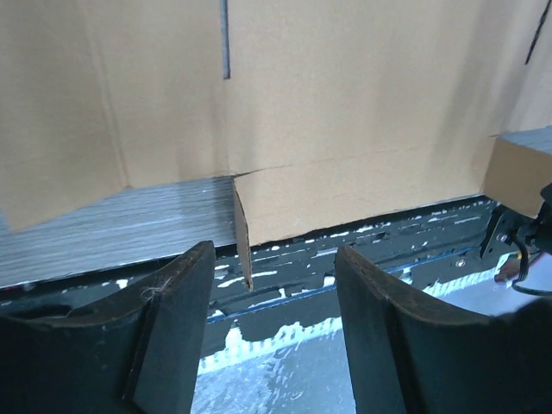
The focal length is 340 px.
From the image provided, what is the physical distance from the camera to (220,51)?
183mm

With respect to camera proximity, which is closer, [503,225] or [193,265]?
[193,265]

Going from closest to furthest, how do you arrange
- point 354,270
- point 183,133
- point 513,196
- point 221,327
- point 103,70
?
point 354,270 < point 103,70 < point 183,133 < point 221,327 < point 513,196

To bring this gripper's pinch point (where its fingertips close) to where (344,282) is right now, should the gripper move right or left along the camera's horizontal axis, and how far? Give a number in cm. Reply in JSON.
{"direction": "right", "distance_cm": 2.8}

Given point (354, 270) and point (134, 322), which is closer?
point (134, 322)

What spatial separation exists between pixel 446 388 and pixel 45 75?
0.195 metres

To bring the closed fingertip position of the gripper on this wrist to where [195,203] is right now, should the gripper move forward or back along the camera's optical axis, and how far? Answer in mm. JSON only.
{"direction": "forward", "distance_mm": 73}

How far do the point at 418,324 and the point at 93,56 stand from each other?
179 millimetres

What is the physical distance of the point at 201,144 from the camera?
20.4 centimetres

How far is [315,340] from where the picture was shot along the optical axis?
348mm

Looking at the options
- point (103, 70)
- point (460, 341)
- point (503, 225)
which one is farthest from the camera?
point (503, 225)

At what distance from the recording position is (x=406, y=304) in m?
0.080

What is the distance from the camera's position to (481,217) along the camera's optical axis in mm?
369

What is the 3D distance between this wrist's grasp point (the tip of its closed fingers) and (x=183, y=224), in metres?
0.098

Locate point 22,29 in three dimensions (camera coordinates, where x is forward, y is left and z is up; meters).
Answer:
(0.147, 0.112, 0.079)

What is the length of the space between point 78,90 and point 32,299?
136 mm

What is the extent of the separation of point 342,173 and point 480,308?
36.5 cm

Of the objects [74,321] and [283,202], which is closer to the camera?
[74,321]

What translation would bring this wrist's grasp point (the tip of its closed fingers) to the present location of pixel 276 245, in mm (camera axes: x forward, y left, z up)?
(119, -2, -12)

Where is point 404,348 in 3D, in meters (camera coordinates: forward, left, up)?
(0.068, -0.026, -0.028)

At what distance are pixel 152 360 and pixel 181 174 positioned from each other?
5.69 inches

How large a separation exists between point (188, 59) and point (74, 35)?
0.053 m

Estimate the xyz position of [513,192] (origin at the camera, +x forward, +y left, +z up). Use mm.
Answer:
(310, -220, 15)

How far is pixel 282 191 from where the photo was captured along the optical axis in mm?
244

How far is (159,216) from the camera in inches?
8.55

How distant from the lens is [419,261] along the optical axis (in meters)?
0.357

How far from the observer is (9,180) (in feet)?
0.568
